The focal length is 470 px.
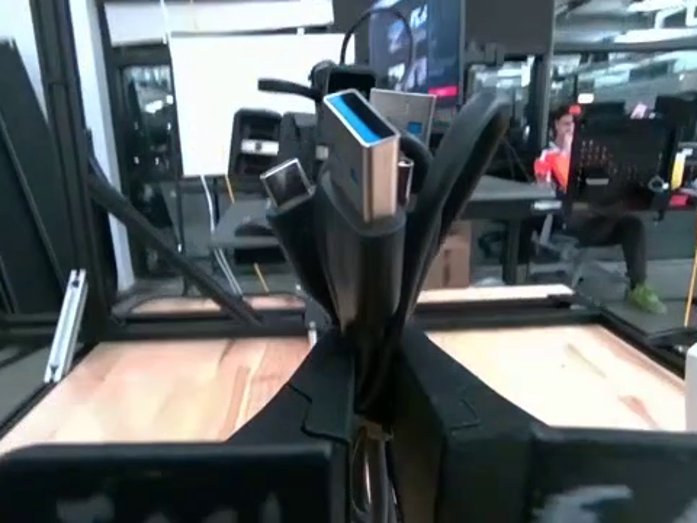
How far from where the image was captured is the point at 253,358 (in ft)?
2.034

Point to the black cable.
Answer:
[365, 238]

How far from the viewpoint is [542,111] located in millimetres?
3435

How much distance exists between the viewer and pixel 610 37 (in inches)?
143.35

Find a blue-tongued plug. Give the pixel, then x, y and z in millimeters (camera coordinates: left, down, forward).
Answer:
(365, 138), at (-3, -20, 76)

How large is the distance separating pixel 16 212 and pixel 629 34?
4401 millimetres

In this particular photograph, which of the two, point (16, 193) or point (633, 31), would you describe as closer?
point (16, 193)

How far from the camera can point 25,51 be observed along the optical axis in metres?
2.801

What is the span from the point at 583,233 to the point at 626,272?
0.594 meters

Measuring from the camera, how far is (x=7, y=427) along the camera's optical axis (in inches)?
18.22

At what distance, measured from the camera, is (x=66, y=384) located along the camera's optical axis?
551 mm

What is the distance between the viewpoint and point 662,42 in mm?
3664

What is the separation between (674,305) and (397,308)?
351.3 cm

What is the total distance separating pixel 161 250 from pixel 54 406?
0.239m

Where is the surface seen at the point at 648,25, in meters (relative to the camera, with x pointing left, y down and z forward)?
(-2.247, -1.775, 3.654)

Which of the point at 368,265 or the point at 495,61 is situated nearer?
the point at 368,265

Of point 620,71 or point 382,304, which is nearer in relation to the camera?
point 382,304

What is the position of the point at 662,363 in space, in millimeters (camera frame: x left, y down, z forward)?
(-385, 126, 597)

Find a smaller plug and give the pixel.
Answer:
(285, 182)

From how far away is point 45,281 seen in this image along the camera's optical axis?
2.774m
